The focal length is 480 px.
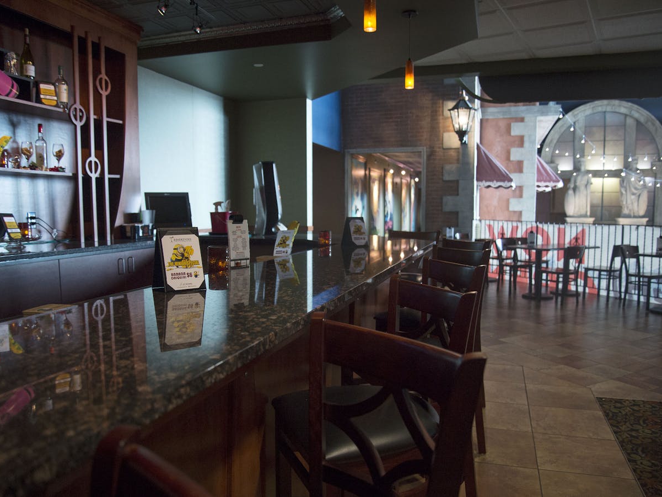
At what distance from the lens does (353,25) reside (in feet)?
14.0

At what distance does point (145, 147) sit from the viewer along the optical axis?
5556mm

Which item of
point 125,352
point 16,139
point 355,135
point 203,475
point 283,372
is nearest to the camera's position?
point 125,352

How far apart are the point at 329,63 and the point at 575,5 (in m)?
2.46

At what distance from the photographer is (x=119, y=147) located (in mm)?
4631

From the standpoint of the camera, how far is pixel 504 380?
3.58m

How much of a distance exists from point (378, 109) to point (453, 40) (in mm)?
4501

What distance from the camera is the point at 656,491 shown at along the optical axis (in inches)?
85.2

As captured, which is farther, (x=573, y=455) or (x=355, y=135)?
(x=355, y=135)

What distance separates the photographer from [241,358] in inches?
35.2

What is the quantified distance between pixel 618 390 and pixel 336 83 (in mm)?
4641

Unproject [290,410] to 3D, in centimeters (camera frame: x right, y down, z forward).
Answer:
(-11, 44, 132)

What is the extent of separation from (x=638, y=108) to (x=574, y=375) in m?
15.2

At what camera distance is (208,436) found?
118 centimetres

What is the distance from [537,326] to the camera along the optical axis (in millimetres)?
5313

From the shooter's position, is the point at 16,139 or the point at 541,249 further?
the point at 541,249

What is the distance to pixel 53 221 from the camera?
13.7ft

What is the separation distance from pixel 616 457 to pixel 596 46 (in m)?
5.04

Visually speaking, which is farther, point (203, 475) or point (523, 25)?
point (523, 25)

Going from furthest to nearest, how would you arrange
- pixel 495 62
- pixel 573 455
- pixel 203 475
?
pixel 495 62 → pixel 573 455 → pixel 203 475

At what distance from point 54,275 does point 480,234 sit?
7773mm

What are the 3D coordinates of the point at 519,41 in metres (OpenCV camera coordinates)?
(2.17, -2.39, 5.59)

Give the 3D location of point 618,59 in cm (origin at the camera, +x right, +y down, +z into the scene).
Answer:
(359, -236, 608)
